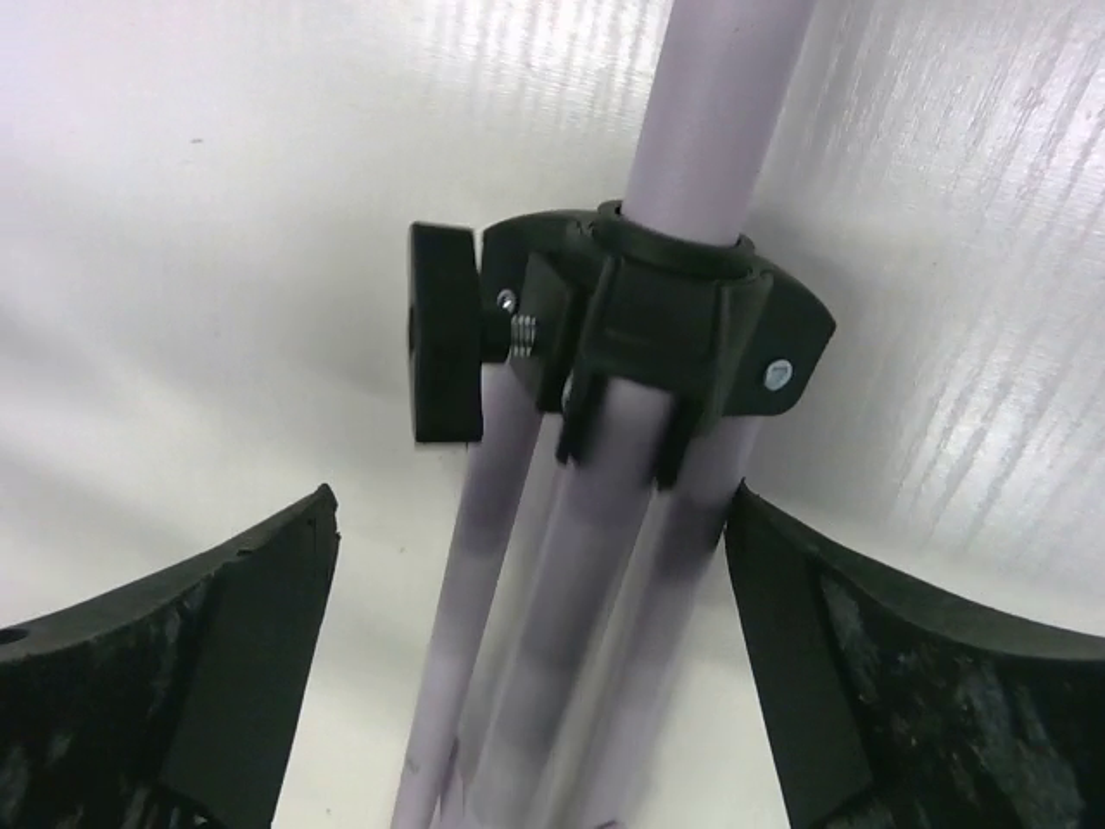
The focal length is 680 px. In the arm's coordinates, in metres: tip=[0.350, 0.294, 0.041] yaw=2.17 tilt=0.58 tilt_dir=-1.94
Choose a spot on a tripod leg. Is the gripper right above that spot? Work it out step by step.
Tripod leg: at (605, 493)
Going straight down, the gripper lands at: (529, 507)
Gap right in the image: about 0.025 m
Gap up in the image: about 0.023 m
Image right, in the arm's axes = (cos(yaw), sin(yaw)) = (cos(2.17), sin(2.17)) = (-0.564, 0.826)
Image up, in the arm's axes = (-sin(yaw), cos(yaw)) = (-0.826, -0.564)
Move = gap right * image right + gap up * image up = 0.025 * (-0.564, 0.826) + 0.023 * (-0.826, -0.564) = (-0.033, 0.008) m
New position = tip + move = (0.350, 0.294) + (-0.033, 0.008) = (0.317, 0.302) m
Length of the move = sqrt((-0.033)^2 + 0.008^2) = 0.034 m
Lined up (within 0.02 m)? 0.034 >= 0.02, so no
